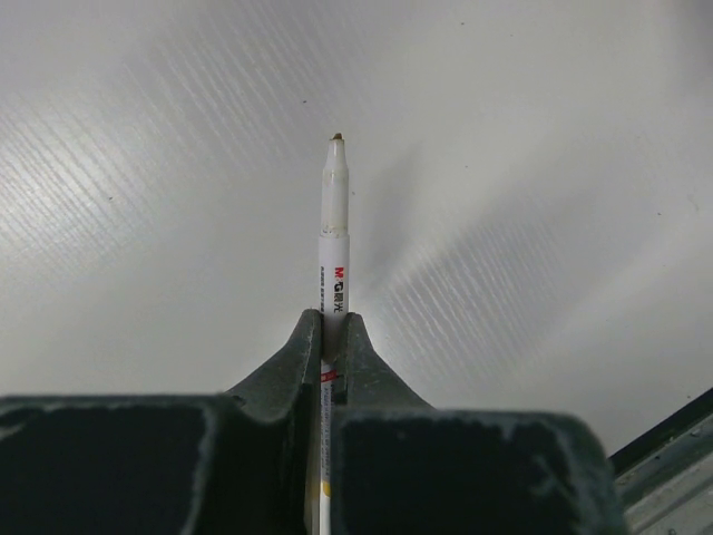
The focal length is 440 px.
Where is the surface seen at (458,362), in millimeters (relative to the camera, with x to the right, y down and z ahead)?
(50, 44, 210)

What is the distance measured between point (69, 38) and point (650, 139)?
0.250 m

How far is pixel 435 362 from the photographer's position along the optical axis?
0.683ft

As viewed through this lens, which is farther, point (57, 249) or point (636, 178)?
point (636, 178)

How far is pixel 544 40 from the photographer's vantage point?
7.35 inches

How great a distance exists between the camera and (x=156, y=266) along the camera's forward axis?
18.3 centimetres

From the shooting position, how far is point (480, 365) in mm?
212

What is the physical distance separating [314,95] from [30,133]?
112 mm

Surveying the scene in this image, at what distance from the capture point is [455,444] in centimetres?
3.2

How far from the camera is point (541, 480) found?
0.030 meters

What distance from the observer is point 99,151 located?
0.172 metres

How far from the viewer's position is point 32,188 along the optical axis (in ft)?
0.564

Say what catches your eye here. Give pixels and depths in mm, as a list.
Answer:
- thin white pen [334,212]: 131 mm

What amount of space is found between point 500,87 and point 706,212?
4.86 inches

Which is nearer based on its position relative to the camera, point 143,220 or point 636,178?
point 143,220

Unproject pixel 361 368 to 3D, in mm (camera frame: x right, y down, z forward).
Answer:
(1, 21, 94)

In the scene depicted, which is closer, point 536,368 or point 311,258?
point 311,258

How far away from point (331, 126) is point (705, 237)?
0.193 meters
